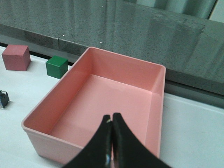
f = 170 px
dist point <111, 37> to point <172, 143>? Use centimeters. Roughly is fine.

Approximately 40 centimeters

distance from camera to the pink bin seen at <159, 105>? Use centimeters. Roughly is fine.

Approximately 40 centimeters

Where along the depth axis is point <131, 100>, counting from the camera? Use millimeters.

Approximately 514 millimeters

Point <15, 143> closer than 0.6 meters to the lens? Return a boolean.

True

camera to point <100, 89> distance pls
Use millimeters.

Approximately 529 millimeters

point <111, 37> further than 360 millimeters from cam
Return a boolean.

True

